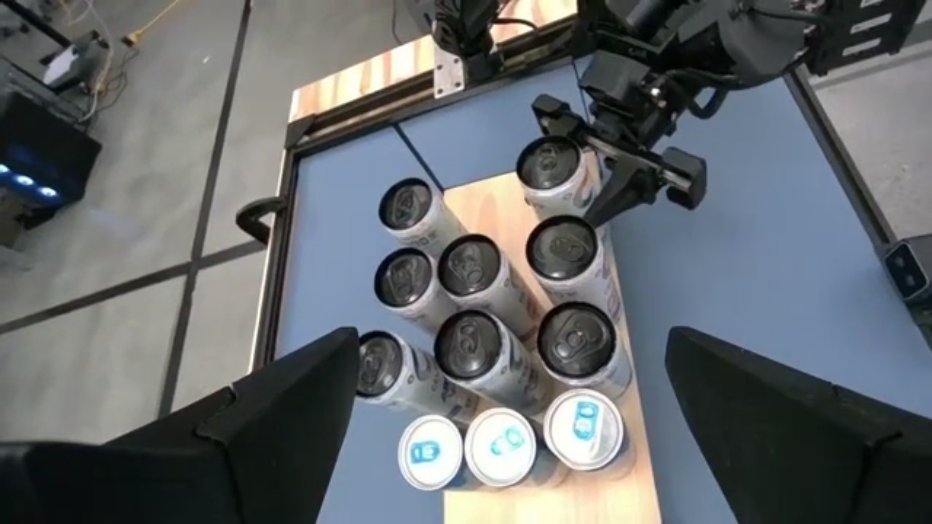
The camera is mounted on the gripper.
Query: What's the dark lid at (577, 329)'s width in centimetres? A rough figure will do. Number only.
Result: 5
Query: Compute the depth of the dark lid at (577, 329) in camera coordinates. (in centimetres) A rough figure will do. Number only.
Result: 32
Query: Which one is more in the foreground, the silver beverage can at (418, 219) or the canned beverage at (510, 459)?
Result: canned beverage
